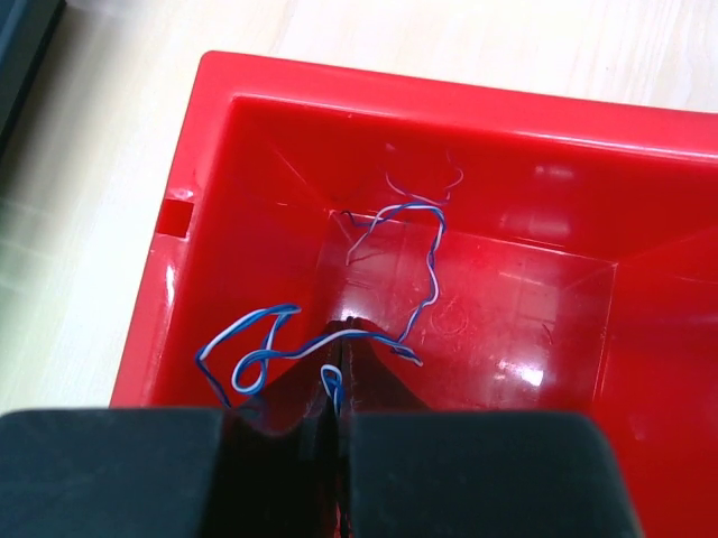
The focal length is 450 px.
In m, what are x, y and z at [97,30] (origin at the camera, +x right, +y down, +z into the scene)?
(-0.113, -0.103, 0.186)

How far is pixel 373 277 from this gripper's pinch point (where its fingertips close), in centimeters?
2.0

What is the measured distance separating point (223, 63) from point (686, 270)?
0.119m

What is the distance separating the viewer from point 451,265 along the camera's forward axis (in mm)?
149

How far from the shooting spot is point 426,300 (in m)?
0.149

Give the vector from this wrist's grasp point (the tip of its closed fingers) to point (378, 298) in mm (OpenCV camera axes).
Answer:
(11, -10, 3)

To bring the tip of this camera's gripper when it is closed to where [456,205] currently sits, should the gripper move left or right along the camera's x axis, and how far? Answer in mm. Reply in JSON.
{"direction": "right", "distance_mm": 32}

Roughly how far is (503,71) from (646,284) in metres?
0.087

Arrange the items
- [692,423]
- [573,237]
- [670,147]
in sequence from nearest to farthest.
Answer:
1. [670,147]
2. [692,423]
3. [573,237]

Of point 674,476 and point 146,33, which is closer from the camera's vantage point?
point 674,476

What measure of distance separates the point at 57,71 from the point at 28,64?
0.062 feet

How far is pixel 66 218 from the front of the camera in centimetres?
17.9

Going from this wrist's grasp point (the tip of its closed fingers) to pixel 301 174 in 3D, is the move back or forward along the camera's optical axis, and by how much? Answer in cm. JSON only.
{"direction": "back", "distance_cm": 2.4}

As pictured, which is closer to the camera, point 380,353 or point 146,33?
point 380,353

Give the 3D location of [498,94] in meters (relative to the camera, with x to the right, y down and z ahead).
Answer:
(0.026, -0.033, 0.082)

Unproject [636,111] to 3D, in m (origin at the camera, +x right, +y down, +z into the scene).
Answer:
(0.049, -0.029, 0.079)

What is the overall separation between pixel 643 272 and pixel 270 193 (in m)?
0.108

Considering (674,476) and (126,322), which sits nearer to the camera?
(674,476)

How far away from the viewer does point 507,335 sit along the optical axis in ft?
0.474

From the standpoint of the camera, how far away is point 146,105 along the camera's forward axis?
0.178m

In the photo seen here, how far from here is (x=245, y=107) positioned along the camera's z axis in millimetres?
91

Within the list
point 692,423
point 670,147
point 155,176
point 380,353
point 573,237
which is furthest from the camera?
point 155,176

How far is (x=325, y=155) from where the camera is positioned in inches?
4.27

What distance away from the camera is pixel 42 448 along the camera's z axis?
0.032 m

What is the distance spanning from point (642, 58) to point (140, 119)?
0.187 meters

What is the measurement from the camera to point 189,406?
3.68 inches

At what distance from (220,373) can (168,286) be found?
0.095 feet
